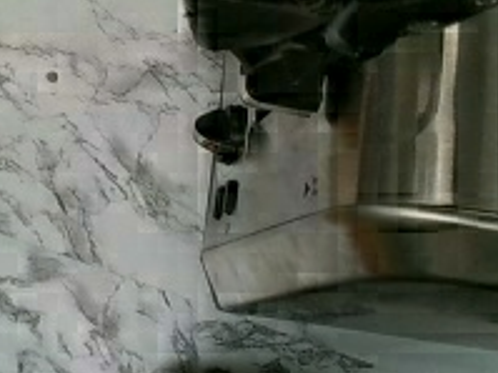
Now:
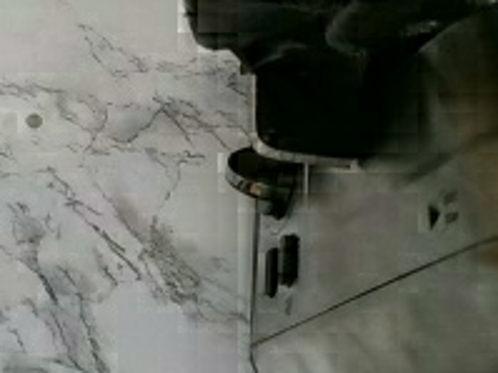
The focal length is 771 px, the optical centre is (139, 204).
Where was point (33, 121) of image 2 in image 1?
[52, 77]
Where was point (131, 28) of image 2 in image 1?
[127, 4]
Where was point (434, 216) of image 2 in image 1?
[307, 189]
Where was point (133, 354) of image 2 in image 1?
[119, 252]
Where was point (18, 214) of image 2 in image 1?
[40, 147]
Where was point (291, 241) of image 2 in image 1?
[233, 185]
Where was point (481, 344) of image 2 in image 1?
[325, 264]
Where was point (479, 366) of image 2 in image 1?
[323, 276]
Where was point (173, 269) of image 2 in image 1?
[151, 192]
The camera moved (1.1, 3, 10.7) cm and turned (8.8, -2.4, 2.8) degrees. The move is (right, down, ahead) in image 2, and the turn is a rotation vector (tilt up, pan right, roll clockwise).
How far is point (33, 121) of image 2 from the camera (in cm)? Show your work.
In image 1: (52, 77)
Lens distortion: small
With the camera's turn undone = (52, 77) rotated by (-8.8, 2.4, -2.8) degrees = (82, 200)
Shift in y = 200 − 121 = 79 px
Pixels from centre = 200 − 204 = -4 px
Depth = (focal length × move down − pixels from centre × move ahead) ÷ shift = (771 × 3 − (-4) × 10.7) ÷ 79 = (2313 − (-42.8)) ÷ 79 = 2355.8 ÷ 79 = 29.8 cm
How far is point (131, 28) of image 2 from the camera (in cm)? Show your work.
In image 1: (127, 4)
Lens distortion: small
With the camera's turn undone = (127, 4) rotated by (-8.8, 2.4, -2.8) degrees = (153, 126)
Shift in y = 126 − 28 = 98 px
Pixels from centre = 126 − 204 = -78 px
Depth = (focal length × move down − pixels from centre × move ahead) ÷ shift = (771 × 3 − (-78) × 10.7) ÷ 98 = (2313 − (-834.6)) ÷ 98 = 3147.6 ÷ 98 = 32.1 cm
